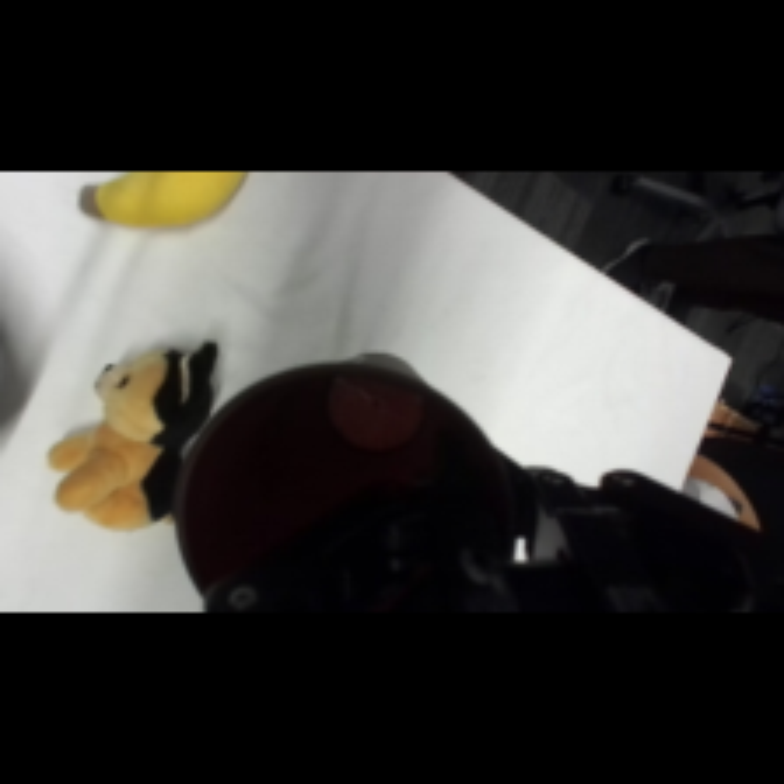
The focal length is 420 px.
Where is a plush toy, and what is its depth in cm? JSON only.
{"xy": [124, 470], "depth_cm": 26.6}
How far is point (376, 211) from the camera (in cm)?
36.2
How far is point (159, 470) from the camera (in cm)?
28.5
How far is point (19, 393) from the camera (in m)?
0.29
